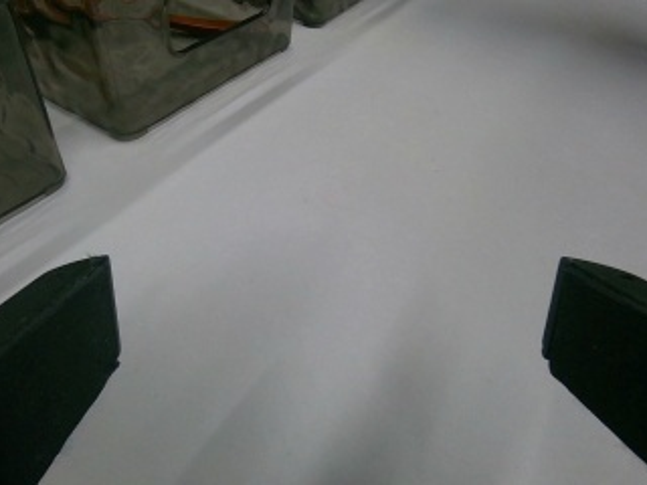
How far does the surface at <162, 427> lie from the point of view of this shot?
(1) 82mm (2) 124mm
2

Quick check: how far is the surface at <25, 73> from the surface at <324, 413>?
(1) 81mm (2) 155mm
2

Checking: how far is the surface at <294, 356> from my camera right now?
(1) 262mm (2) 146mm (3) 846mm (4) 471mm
2

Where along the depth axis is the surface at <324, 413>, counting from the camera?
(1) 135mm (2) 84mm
1

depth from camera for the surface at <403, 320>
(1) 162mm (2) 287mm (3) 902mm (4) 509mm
1

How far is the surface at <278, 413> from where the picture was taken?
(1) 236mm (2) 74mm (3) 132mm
3

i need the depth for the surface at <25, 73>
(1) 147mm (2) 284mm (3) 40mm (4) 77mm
1

